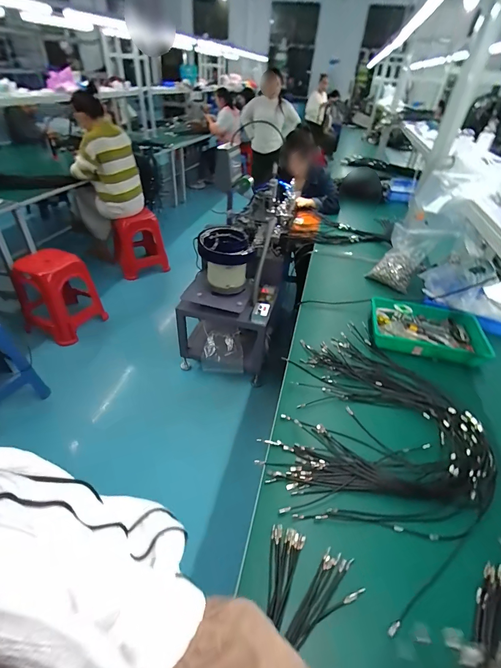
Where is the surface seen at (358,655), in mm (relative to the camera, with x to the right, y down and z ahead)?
(167, 497, 500)

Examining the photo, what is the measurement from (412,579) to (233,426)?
4.388 ft

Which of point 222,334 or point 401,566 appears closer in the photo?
point 401,566

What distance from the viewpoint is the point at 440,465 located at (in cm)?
73.5

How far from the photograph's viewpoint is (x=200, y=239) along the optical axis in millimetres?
1526

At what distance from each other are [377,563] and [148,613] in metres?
0.462

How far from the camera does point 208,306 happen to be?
1653 mm

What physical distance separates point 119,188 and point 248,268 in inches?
52.16

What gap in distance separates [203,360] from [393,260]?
1107mm

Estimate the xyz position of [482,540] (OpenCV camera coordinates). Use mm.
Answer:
(462, 413, 645)

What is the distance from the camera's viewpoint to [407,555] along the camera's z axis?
0.614 meters

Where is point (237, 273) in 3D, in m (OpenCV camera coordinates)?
(-0.064, -0.294, 1.566)

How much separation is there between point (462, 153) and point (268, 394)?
142.0cm

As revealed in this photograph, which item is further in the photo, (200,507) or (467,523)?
(200,507)

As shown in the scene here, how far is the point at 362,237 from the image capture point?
1729 millimetres

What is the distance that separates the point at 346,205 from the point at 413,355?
5.027 feet

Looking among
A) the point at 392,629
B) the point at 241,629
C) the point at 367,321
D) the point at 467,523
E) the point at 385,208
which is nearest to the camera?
the point at 241,629

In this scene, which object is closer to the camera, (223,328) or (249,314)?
(249,314)

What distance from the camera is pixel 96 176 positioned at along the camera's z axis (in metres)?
2.268

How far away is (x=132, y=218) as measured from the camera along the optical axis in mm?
2435

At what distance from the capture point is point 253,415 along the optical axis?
173.2 cm

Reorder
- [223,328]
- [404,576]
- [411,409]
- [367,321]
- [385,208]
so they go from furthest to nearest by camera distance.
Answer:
[385,208]
[223,328]
[367,321]
[411,409]
[404,576]

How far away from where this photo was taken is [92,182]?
7.413 ft
